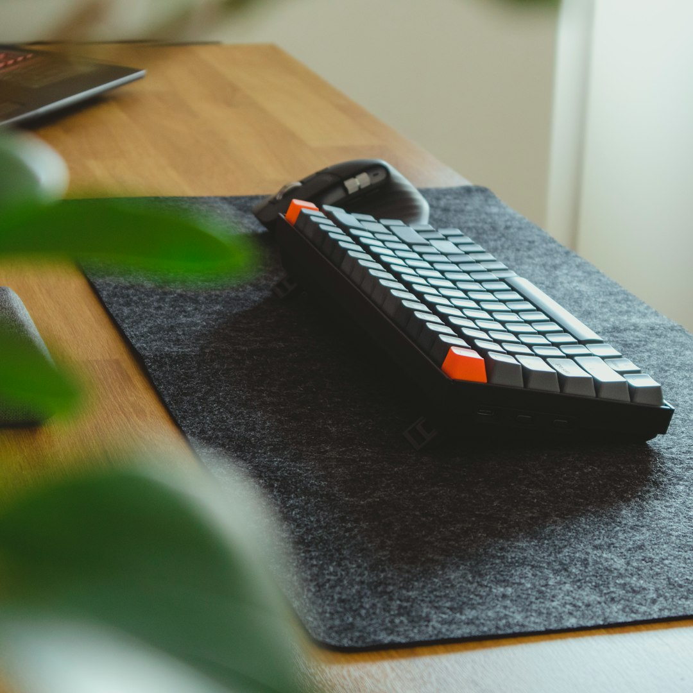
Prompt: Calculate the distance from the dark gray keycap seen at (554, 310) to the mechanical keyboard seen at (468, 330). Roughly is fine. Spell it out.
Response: seventy-two millimetres

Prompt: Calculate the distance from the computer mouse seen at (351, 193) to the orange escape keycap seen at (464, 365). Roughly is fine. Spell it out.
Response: two hundred ninety-six millimetres

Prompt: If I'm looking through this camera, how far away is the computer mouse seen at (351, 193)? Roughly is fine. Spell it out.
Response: nine hundred fifty-one millimetres

